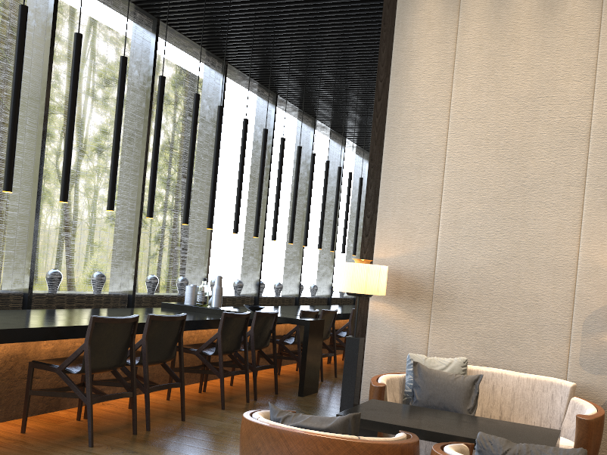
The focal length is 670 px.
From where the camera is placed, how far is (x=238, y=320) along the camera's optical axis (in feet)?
19.2

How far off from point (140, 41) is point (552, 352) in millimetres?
5795

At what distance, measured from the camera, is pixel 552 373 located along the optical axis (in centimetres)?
442

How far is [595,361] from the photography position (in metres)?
4.32

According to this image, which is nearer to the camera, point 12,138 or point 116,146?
point 12,138

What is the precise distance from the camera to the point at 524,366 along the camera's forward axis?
4.50m

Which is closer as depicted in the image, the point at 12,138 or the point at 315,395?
the point at 12,138

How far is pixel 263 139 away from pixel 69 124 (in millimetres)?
3050

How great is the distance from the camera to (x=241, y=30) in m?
7.98

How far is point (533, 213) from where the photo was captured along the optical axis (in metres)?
4.58

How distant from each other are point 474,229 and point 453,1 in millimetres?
1673

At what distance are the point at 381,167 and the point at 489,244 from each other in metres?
1.00

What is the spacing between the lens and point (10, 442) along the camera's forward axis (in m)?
4.11

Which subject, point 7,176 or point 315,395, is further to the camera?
point 315,395

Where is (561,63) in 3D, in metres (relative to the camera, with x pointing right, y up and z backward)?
(1.76, 1.11, -4.61)

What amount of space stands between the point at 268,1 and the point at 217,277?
288cm

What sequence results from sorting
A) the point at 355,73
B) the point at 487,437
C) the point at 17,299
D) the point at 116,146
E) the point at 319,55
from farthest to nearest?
1. the point at 355,73
2. the point at 319,55
3. the point at 17,299
4. the point at 116,146
5. the point at 487,437

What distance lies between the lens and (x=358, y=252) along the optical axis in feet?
47.6

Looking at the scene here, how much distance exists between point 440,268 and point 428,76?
1.42 m

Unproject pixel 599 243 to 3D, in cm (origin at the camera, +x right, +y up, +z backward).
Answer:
(196, -11, -439)

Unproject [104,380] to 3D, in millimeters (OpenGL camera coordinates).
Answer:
(-1477, -1139, -4945)

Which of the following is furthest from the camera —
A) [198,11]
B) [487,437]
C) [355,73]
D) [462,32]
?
[355,73]

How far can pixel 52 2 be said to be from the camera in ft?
21.2
